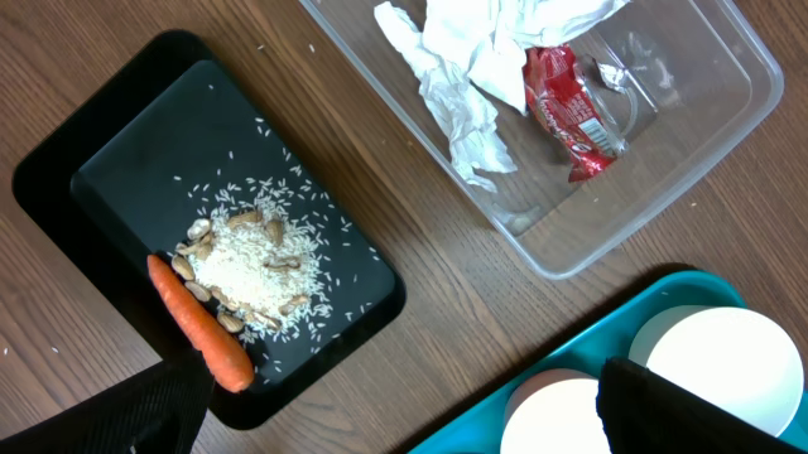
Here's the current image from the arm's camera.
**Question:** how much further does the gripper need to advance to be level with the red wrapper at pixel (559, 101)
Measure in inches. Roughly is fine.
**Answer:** 10in.

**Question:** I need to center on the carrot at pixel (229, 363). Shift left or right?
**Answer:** Left.

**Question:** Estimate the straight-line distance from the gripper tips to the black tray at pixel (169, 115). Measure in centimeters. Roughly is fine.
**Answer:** 33cm.

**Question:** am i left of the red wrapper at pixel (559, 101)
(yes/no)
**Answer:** Yes.

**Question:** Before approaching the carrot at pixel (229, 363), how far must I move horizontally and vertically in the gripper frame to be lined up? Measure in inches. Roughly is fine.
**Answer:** Left by 6in; down by 7in.

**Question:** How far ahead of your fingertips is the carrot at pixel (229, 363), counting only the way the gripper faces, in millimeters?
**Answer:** 174mm.

